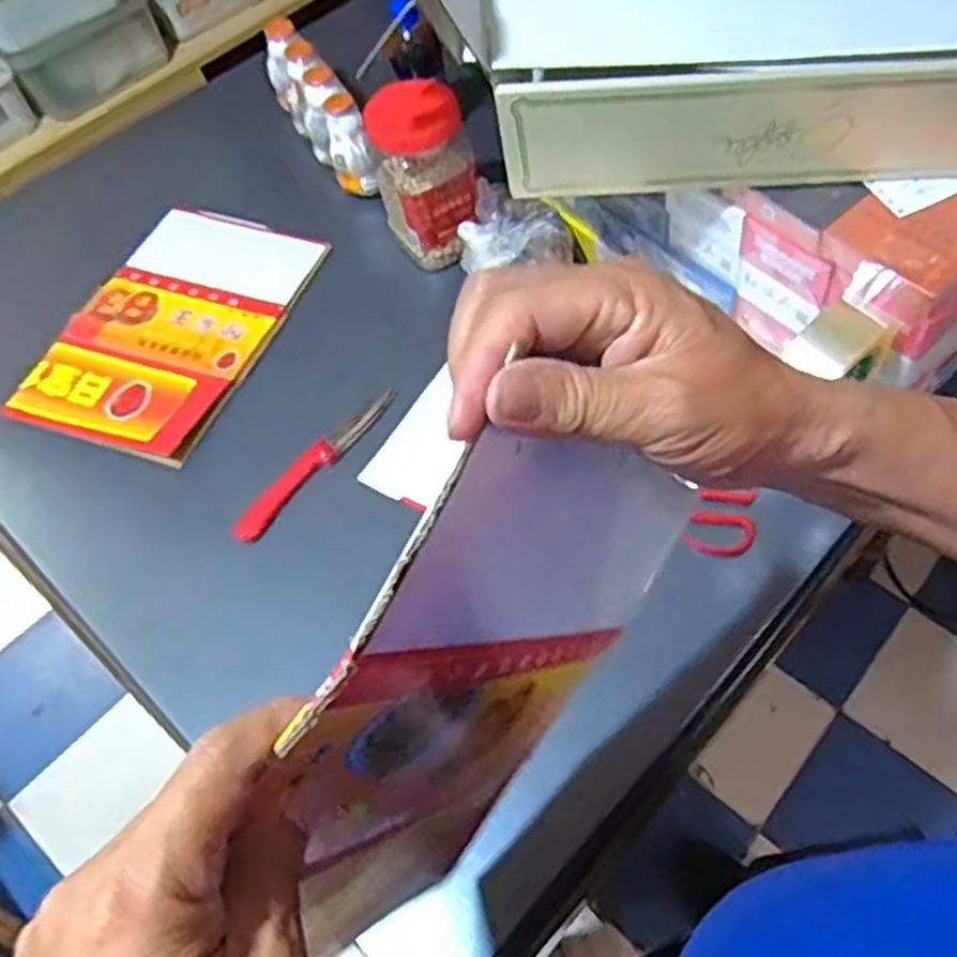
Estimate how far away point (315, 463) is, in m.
0.784
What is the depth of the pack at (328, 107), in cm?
99.2
